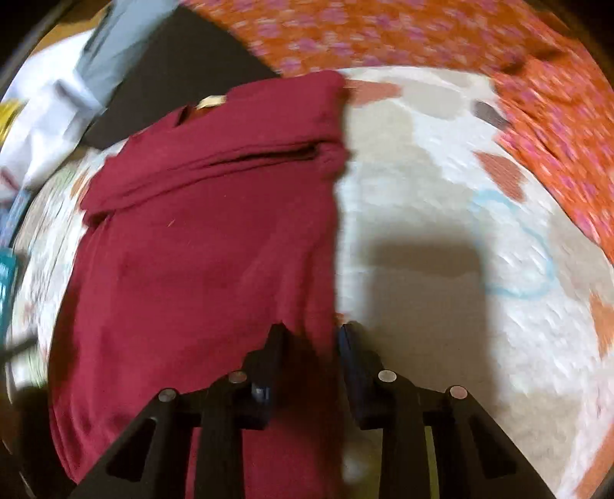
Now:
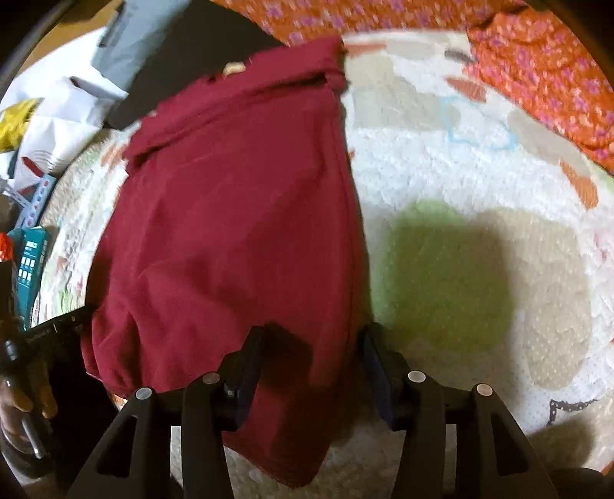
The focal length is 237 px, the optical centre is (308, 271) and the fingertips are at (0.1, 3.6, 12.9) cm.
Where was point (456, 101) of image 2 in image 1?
[491, 201]
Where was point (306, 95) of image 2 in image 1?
[291, 172]
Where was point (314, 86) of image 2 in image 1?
[303, 161]
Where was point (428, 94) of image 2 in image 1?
[457, 186]
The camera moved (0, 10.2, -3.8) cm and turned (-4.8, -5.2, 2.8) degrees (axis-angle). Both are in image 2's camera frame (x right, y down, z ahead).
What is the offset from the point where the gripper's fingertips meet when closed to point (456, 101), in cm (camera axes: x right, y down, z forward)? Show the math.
In image 1: (491, 201)
Lens distortion: too large to triangulate
Depth by eye ~ 16.6 cm
Right of the camera ~ 15.7 cm
Down from the camera ~ -18.1 cm
Offset = (right, down, depth) - fingertips = (15.7, -18.1, 16.6) - (0.1, 3.6, 12.9) = (15.6, -21.7, 3.7) cm
Would the fingertips close on that exact spot? no
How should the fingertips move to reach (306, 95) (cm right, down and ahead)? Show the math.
In image 1: (291, 172)
Lens distortion: too large to triangulate
Depth by eye ~ 20.0 cm
Right of the camera ~ -0.3 cm
Down from the camera ~ -18.6 cm
Offset = (right, down, depth) - fingertips = (-0.3, -18.6, 20.0) - (0.1, 3.6, 12.9) = (-0.4, -22.2, 7.1) cm
Would the fingertips close on that exact spot? no
